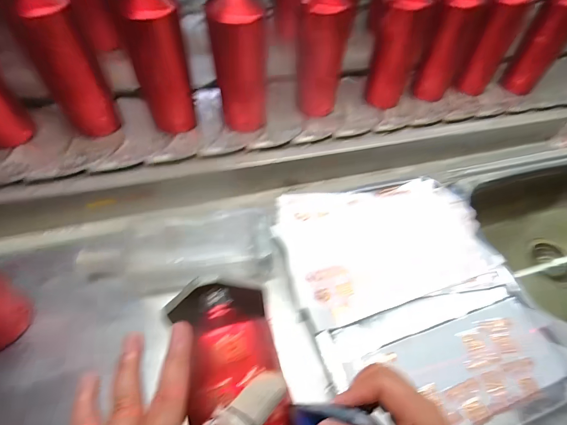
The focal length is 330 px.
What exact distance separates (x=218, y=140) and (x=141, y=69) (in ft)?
0.464

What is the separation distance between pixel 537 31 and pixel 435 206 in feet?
1.477

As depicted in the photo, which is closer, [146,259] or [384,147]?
[146,259]

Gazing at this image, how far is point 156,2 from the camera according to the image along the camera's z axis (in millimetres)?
468

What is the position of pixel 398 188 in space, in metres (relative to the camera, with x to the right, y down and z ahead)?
(0.191, -0.039, 0.529)

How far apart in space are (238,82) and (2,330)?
1.419 feet

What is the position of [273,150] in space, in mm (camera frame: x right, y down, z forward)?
(-13, -101, 564)

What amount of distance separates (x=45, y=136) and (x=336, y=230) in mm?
482

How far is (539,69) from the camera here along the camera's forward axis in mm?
654

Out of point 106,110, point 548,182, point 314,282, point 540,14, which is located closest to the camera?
point 314,282

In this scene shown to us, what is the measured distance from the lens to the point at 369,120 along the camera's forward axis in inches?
24.16

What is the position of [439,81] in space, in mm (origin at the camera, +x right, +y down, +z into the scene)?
(310, -256, 642)

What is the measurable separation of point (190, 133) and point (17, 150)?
0.814 feet

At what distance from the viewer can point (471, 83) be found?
2.203 ft

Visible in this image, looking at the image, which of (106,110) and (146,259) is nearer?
(146,259)

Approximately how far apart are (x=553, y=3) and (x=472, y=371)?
2.247 ft

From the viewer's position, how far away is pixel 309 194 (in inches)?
20.44

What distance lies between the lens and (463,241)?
1.500 ft

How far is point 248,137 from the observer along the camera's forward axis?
58.2cm

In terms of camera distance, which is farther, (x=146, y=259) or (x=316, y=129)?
(x=316, y=129)

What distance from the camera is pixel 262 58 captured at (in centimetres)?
53.9

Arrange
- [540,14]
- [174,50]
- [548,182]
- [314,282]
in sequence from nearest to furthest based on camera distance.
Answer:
[314,282], [174,50], [540,14], [548,182]

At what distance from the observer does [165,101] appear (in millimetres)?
553
